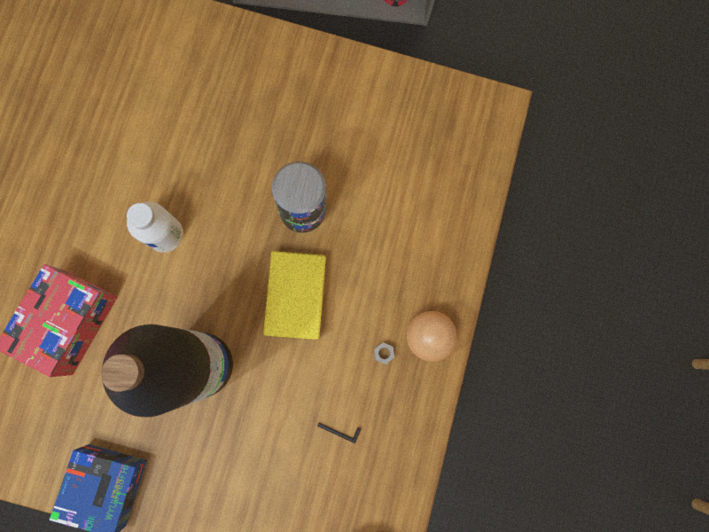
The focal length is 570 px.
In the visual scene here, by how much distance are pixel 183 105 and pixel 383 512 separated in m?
0.633

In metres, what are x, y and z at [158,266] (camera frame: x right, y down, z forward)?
(-0.272, 0.001, 0.797)

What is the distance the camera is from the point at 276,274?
0.770 m

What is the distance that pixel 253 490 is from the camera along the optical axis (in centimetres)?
75.9

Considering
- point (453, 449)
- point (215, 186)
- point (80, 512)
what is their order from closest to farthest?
point (80, 512) < point (215, 186) < point (453, 449)

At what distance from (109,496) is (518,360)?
117.8 centimetres

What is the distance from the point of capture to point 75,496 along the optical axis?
2.300 ft

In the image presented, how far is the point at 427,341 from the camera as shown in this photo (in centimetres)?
73.6

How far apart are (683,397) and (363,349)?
1.253m

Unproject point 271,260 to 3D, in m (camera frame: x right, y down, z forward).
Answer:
(-0.112, -0.008, 0.773)

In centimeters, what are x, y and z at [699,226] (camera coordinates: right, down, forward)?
(101.8, -11.6, 169.3)

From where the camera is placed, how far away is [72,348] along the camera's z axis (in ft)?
2.379

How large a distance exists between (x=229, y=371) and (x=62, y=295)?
0.229 m

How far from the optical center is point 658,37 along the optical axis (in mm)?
1779

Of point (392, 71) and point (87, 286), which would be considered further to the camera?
point (392, 71)

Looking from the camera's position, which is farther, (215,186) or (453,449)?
(453,449)

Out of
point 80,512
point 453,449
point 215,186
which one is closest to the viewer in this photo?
point 80,512

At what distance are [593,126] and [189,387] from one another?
1.560 metres

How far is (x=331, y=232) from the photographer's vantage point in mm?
816

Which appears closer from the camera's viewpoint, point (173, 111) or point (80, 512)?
point (80, 512)

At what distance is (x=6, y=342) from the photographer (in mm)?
706

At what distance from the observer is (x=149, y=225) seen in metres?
0.701

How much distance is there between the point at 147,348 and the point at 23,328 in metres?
0.298
